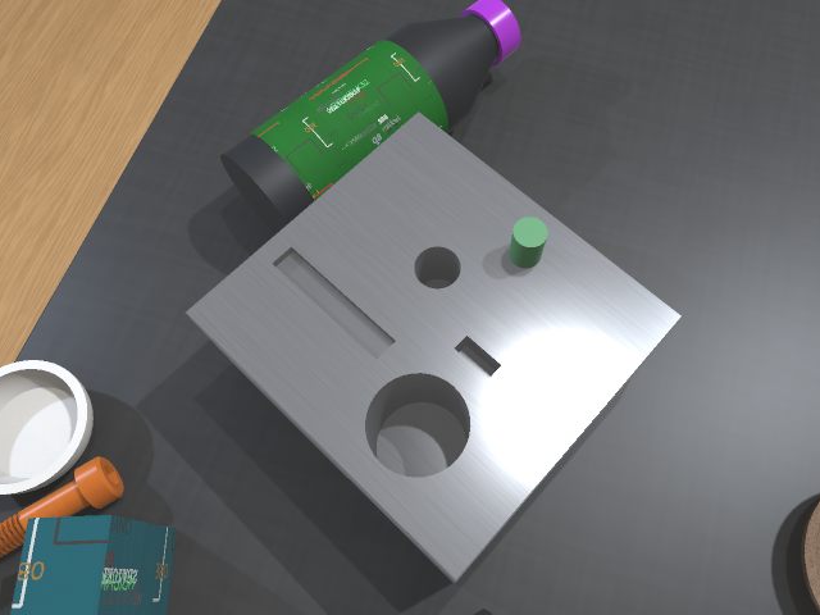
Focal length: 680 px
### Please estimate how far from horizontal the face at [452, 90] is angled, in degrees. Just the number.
57

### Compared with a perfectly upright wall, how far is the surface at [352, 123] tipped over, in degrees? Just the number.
65

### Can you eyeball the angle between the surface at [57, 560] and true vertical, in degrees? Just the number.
90

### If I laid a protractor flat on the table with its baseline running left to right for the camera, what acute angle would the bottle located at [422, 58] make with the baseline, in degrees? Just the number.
43

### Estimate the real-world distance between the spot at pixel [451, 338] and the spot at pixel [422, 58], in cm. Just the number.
13.7

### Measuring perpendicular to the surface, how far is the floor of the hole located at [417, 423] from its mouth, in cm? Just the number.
4.0

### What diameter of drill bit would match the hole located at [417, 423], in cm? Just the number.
3.5

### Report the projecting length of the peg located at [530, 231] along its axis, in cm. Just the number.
1.7

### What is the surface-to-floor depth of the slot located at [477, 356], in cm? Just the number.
1.0

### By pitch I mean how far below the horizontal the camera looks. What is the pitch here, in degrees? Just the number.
68

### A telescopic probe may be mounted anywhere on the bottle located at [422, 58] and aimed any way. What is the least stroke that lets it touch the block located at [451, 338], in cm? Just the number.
0.8

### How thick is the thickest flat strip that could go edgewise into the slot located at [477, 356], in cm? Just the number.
0.7

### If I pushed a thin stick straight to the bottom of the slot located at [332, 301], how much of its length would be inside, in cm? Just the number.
0.4

